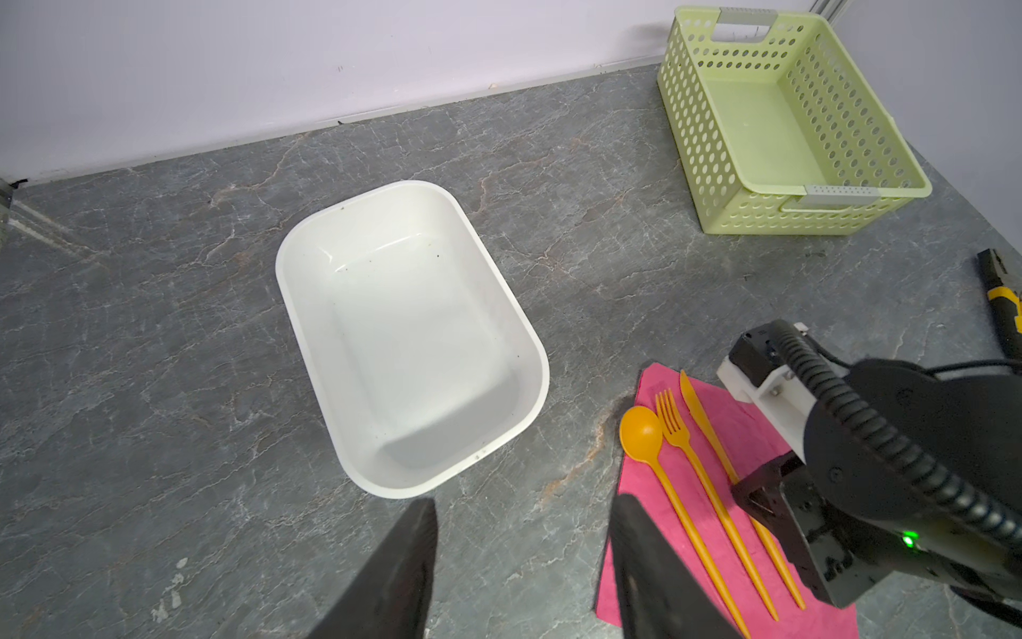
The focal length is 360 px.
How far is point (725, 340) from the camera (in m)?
0.373
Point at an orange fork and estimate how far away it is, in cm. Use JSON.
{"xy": [676, 431], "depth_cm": 32.8}
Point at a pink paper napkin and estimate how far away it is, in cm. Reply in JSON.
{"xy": [750, 440], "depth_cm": 33.2}
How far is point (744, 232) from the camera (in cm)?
42.2
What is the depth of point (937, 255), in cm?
44.0
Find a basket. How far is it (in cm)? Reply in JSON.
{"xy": [796, 154], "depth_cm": 48.6}
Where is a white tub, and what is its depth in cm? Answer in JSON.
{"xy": [423, 353], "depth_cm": 34.1}
